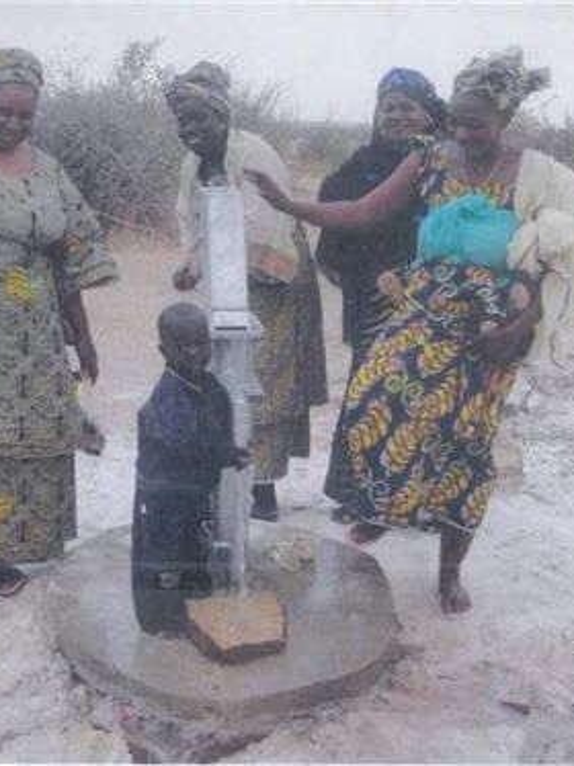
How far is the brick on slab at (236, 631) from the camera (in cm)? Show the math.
Edges: (185, 627), (287, 627)
Real span: about 28.5 cm
Span in pixels = 287 - 185 = 102 px
Focal length: about 1110 px
Distance from the camera = focal length * real span / span in pixels = 1110 * 28.5 / 102 = 310.1 cm
